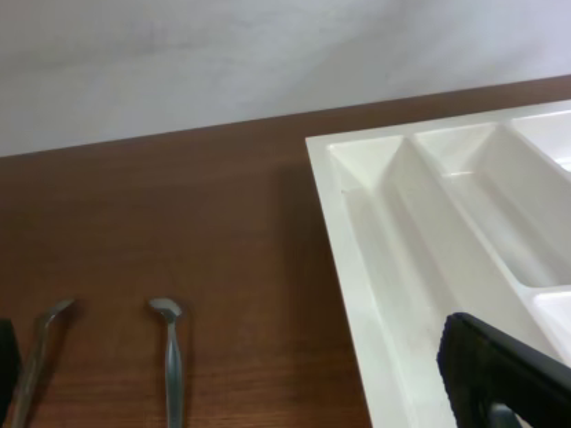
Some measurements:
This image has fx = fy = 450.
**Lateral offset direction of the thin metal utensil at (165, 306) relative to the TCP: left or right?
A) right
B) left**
B

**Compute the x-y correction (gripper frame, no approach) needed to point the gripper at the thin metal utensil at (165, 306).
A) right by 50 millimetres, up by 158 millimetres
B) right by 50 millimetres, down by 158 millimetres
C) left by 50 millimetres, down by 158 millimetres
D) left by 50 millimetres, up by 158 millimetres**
C

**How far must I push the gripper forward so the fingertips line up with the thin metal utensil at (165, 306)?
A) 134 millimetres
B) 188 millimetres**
B

